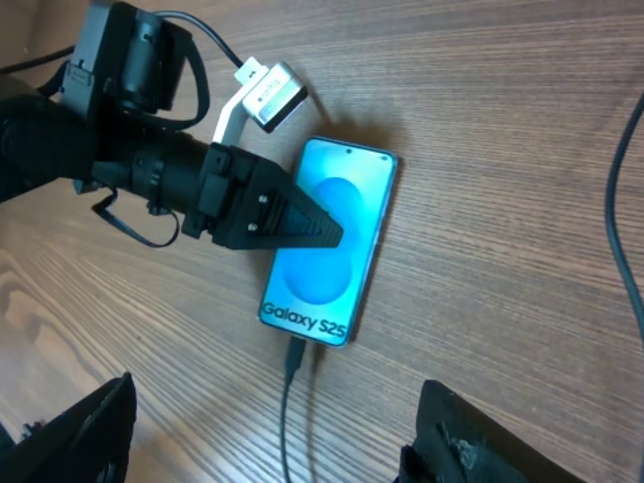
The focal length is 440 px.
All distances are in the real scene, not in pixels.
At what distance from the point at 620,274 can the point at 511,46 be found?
0.511 feet

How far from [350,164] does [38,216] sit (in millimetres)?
555

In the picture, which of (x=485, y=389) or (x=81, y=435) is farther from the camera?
(x=485, y=389)

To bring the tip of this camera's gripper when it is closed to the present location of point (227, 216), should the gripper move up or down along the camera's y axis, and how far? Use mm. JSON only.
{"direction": "up", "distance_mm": 51}

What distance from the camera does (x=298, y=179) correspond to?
0.339 m

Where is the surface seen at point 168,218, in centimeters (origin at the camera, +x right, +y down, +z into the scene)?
(-16.7, -2.6, 45.8)

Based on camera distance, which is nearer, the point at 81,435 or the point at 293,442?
the point at 81,435

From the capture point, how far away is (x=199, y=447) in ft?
1.270

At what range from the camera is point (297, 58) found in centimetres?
39.3

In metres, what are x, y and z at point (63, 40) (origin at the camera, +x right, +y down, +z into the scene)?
(-0.432, -0.336, 0.680)

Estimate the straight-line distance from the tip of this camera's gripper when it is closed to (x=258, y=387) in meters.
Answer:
0.284

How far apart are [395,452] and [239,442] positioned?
140mm

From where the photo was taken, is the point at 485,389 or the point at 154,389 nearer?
the point at 485,389

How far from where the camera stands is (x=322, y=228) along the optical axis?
12.05 inches

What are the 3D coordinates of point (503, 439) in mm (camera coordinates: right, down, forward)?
(28, 30, 70)

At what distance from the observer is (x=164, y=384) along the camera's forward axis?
1.389 feet

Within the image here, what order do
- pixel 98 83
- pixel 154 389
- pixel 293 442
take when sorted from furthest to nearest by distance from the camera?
pixel 154 389 → pixel 293 442 → pixel 98 83

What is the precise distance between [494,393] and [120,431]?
23.9 cm

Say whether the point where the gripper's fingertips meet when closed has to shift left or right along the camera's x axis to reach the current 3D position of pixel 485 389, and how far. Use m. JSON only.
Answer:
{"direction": "right", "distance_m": 0.107}

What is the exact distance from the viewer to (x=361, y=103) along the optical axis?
348 millimetres

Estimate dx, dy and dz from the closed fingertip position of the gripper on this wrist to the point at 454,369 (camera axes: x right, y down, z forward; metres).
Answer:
(0.092, 0.046, 0.188)

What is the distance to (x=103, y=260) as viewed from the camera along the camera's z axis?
51.4cm

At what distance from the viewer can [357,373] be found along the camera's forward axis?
0.316 metres

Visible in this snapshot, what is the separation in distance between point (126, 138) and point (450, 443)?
28.6 cm

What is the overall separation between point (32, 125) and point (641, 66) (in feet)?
1.128

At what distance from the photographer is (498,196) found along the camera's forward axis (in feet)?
0.932

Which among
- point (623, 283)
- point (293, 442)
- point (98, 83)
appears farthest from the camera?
point (293, 442)
